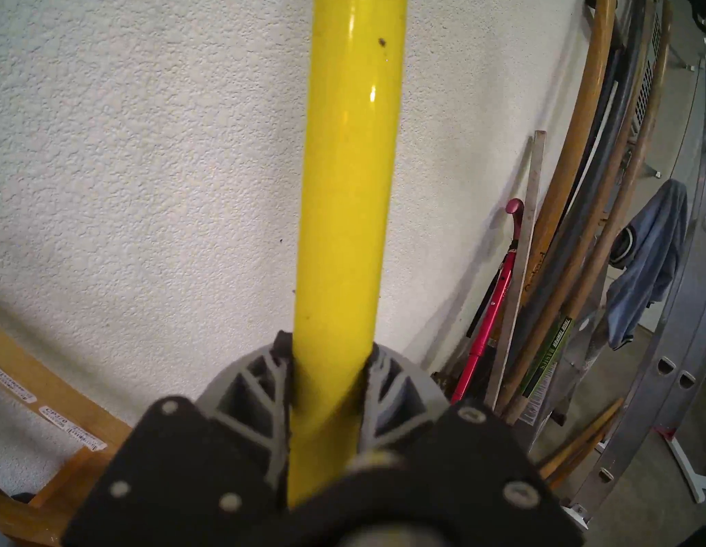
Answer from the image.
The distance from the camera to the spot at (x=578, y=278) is seventy-three centimetres.
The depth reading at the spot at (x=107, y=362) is twenty-five centimetres.
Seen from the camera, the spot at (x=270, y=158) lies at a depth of twenty-six centimetres.
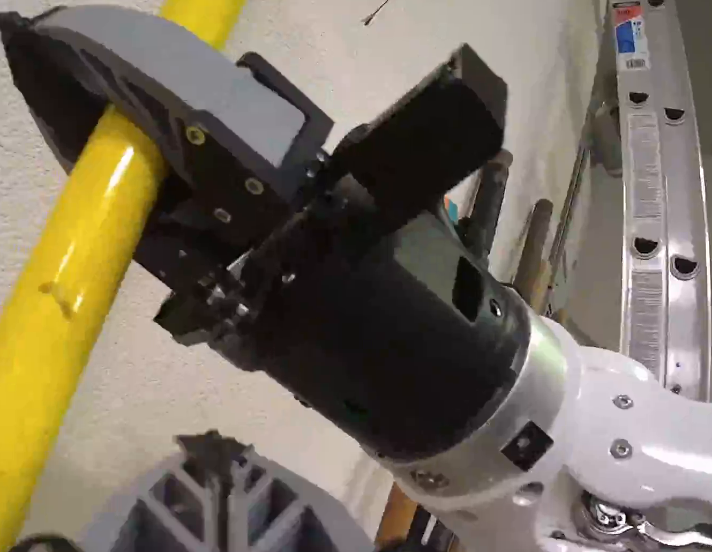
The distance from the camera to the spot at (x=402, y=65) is fifty-six centimetres.
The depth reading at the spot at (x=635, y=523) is eighteen centimetres.
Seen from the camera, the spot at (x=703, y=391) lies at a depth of seventy-eight centimetres.
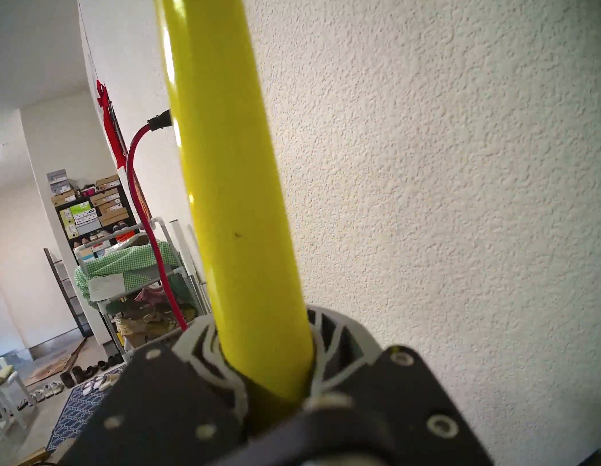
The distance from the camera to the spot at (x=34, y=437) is one hundred fifty-one centimetres.
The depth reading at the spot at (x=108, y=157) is two hundred eighty-seven centimetres.
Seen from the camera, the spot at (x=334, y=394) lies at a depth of seven centimetres.
